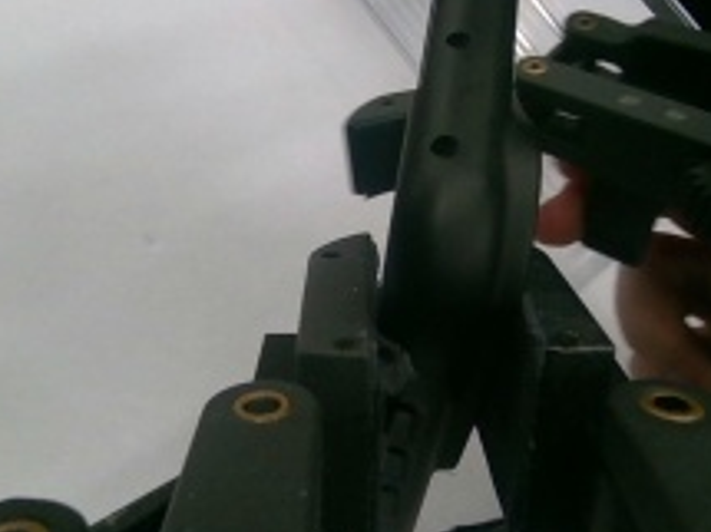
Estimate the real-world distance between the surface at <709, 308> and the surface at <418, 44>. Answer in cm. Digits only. 22.2
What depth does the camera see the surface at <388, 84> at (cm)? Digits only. 34.4
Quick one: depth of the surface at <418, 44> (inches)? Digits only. 14.3
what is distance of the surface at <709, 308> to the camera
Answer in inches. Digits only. 7.4
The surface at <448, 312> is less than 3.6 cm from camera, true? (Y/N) N
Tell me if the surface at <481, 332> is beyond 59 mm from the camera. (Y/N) Y
